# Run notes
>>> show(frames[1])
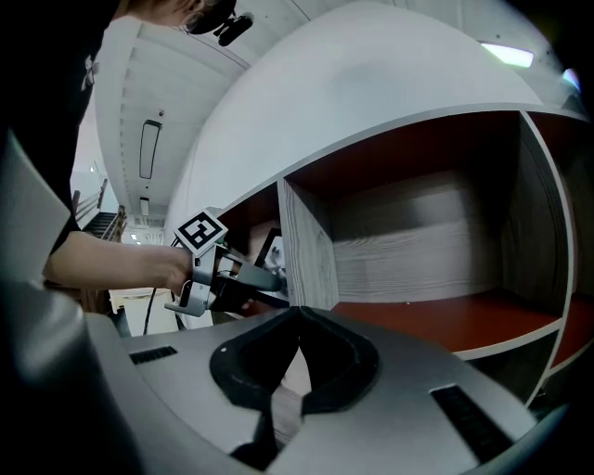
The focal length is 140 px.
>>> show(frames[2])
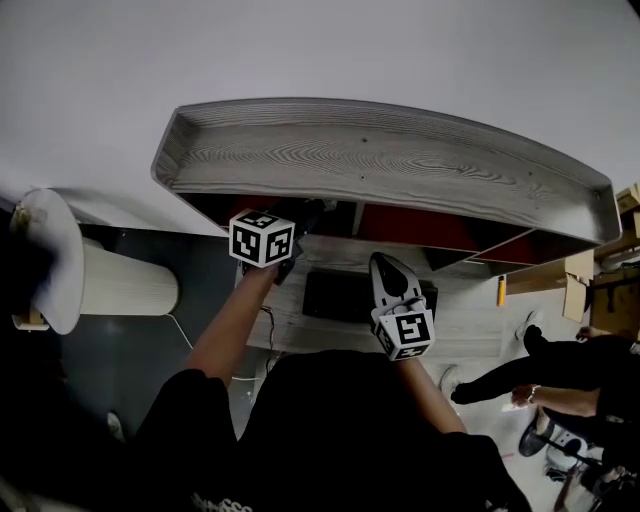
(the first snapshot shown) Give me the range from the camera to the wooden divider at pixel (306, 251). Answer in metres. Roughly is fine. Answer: 0.19 m.
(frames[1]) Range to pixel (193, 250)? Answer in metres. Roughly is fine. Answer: 0.17 m.
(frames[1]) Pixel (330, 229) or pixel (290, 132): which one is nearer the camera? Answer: Pixel (330, 229).
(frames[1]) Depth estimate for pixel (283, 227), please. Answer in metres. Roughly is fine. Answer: 0.17 m.
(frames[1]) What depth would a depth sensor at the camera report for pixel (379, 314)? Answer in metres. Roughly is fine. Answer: 0.18 m.
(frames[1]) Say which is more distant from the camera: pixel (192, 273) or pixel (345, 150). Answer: Pixel (192, 273).
